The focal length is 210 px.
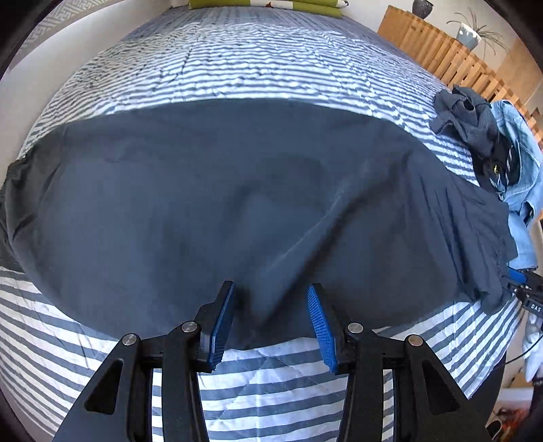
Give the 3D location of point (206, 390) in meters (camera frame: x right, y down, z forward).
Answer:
(-0.048, 0.117, 0.113)

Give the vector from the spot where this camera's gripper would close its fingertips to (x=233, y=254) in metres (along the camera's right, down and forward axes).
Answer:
(-0.029, -0.015, 0.026)

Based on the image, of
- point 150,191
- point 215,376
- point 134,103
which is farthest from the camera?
point 134,103

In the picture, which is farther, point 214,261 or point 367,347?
point 214,261

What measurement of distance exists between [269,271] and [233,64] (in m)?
0.390

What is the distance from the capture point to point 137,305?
5.15 inches

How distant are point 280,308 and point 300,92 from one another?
0.309 metres

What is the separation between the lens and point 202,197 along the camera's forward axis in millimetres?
171

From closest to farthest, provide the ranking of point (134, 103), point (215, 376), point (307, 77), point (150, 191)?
point (215, 376)
point (150, 191)
point (134, 103)
point (307, 77)

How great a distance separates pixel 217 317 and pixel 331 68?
0.487 meters

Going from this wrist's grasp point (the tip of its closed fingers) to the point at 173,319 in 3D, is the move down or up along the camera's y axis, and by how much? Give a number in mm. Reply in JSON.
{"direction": "down", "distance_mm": 32}

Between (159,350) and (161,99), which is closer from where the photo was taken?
(159,350)

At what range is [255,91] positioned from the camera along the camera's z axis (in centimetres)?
26.6

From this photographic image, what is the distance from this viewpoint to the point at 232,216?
0.167 metres

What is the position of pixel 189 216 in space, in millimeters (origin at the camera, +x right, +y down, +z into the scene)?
(-69, -11, 164)

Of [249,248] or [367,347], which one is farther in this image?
[249,248]

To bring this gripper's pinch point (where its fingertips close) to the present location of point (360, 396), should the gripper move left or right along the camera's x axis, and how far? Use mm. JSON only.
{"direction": "right", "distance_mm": 26}

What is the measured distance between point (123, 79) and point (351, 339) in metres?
0.546

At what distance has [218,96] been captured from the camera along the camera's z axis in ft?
0.834

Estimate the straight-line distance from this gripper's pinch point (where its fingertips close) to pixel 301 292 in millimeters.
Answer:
31

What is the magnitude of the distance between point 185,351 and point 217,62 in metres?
0.449

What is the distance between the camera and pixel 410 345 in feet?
0.197

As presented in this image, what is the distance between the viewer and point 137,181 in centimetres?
17.3

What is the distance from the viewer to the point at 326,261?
160 millimetres

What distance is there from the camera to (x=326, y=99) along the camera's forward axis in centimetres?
27.7

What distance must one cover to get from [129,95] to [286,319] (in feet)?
1.374

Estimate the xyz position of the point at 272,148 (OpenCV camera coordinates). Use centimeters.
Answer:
(0.0, -8.1, 19.9)
